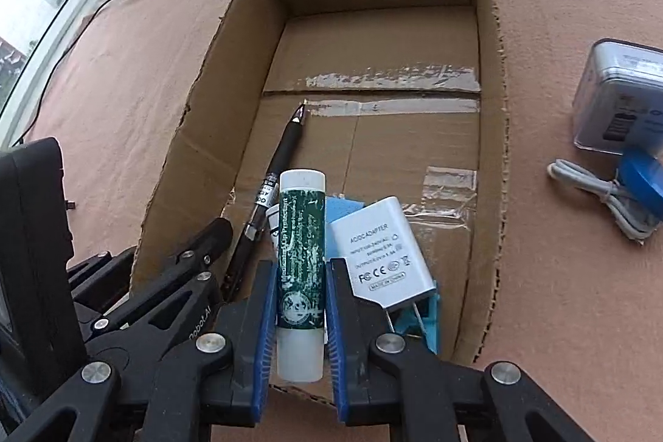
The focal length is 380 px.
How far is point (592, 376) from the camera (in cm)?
12.9
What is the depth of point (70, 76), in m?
0.439
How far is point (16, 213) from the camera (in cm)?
8.9
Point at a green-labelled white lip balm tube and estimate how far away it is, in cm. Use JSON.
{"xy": [299, 269], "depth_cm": 11.4}
